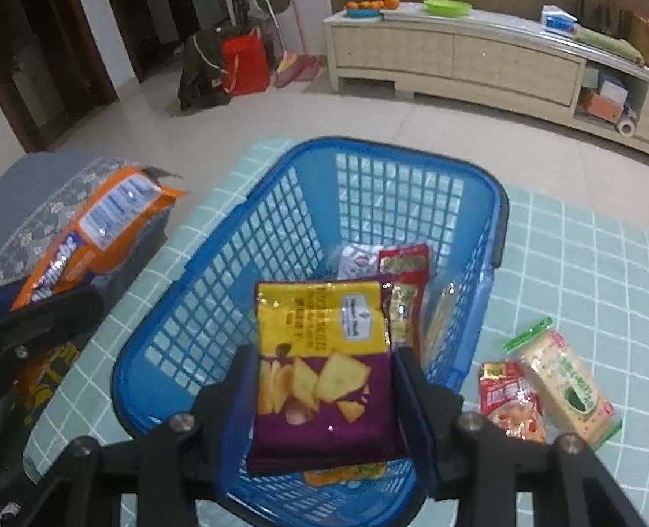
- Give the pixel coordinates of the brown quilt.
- Not in this picture.
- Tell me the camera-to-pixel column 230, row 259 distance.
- 230 millimeters.
